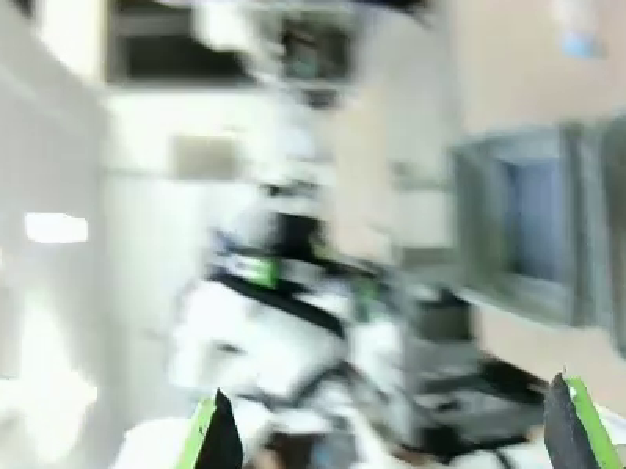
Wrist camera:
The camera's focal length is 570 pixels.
For this image, determine the depth of pixel x=214, y=461. In meters, please. A rough figure will do. Use a full sentence.
Seen from the camera, pixel x=214, y=461 lies at a depth of 0.12m.

Report the point-to-point distance between pixel x=538, y=13 and pixel x=451, y=386. In meters, please. A rough figure will do. Use a full sentence.
The estimated distance from pixel x=451, y=386 to pixel x=538, y=13 is 1.65m.

What's the camera depth reading for pixel x=612, y=33? In meters, please. A rough figure will do. Use a full sentence.
The depth of pixel x=612, y=33 is 0.53m.

Would you say pixel x=451, y=386 sits under 4.2m away from the camera? Return a boolean.
true

Report the depth value at pixel x=490, y=300. In meters, please. A rough figure will do. Use a full sentence.
Relative to the camera, pixel x=490, y=300 sits at a depth of 0.74m.

What's the distance from my viewpoint to pixel x=152, y=323? In meters, please. A rough figure will do. Use a full sentence.
Along the camera's viewing axis, pixel x=152, y=323 is 5.19m out.

Which is closer to where the photo was taken from, pixel x=538, y=13 or pixel x=151, y=71? Use a full sentence.
Measured from the camera, the closer of pixel x=538, y=13 and pixel x=151, y=71 is pixel x=538, y=13.

